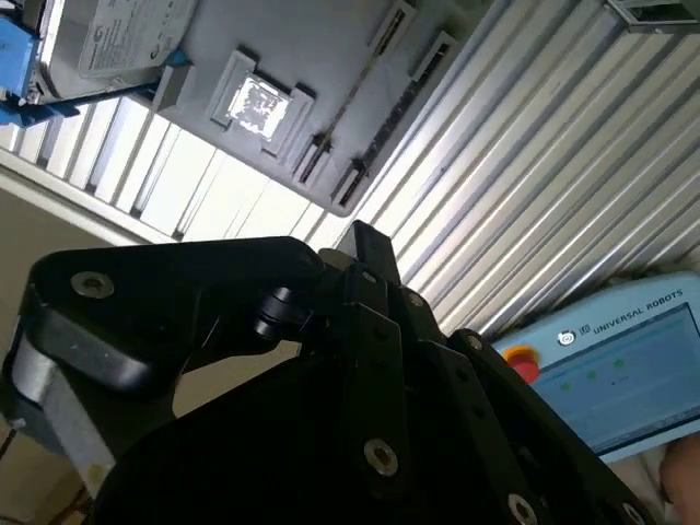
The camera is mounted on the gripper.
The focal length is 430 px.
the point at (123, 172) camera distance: 36 centimeters.
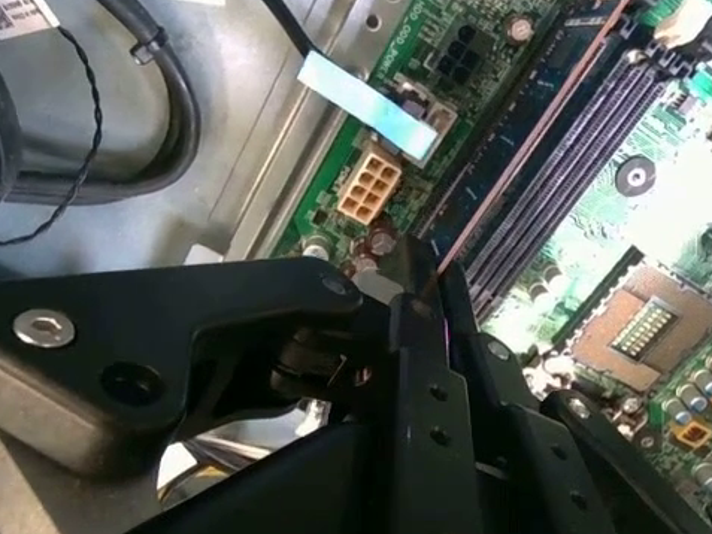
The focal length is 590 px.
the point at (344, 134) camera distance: 16 centimeters.
